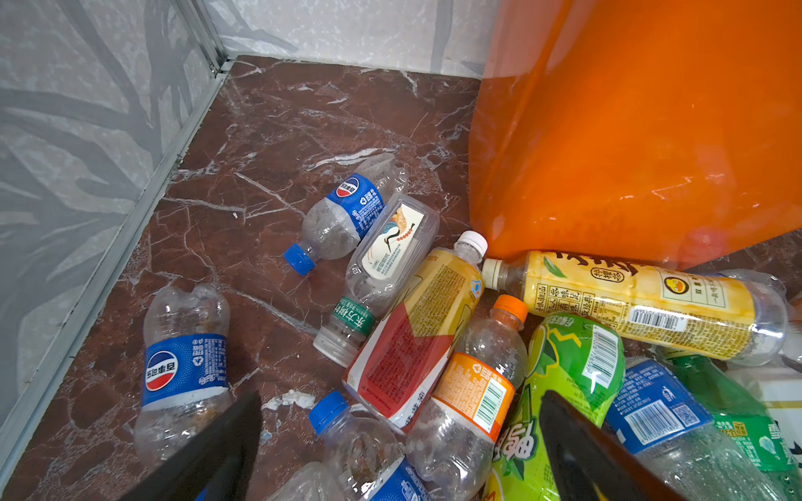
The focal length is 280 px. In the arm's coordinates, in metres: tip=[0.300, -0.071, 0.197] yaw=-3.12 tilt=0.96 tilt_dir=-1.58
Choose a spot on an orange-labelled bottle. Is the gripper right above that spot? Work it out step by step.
Orange-labelled bottle: at (473, 381)
Going straight down, the gripper lands at: (387, 412)
Offset right in the image ≈ 0.067 m
Offset up in the image ≈ 0.021 m
Image right, in the arm's axes = (cos(yaw), sin(yaw)) = (cos(-3.12), sin(-3.12)) = (-1.000, -0.022)
Image up, in the arm's axes = (-sin(yaw), cos(yaw)) = (0.022, -1.000)
Move = offset right × image right + offset up × image up = 0.067 × (-1.000, -0.022) + 0.021 × (0.022, -1.000) = (-0.067, -0.022) m
Goal = tip + move = (0.300, -0.071) + (-0.067, -0.022) = (0.233, -0.093) m
Distance to move = √((-0.067)² + (-0.022)²) = 0.071 m
Lined up (within 0.02 m)? 0.071 ≥ 0.02, so no
